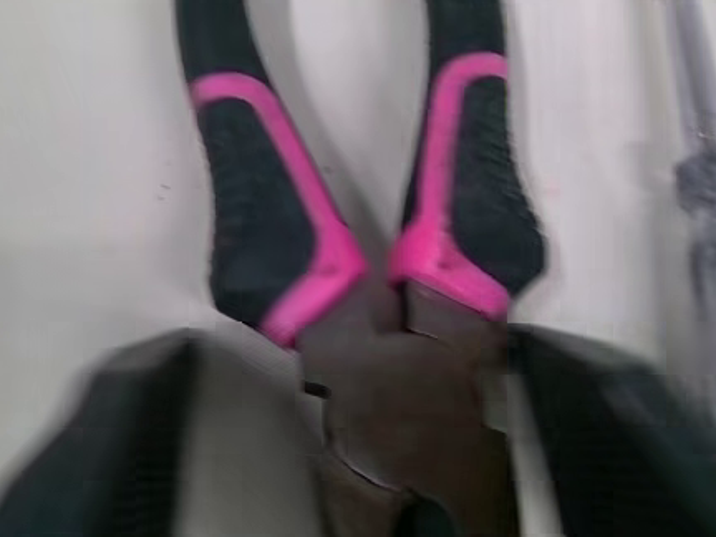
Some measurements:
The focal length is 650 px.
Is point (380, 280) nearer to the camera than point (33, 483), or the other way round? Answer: point (33, 483)
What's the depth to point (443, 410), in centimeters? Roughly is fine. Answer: 9
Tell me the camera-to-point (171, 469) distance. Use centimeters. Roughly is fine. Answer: 8
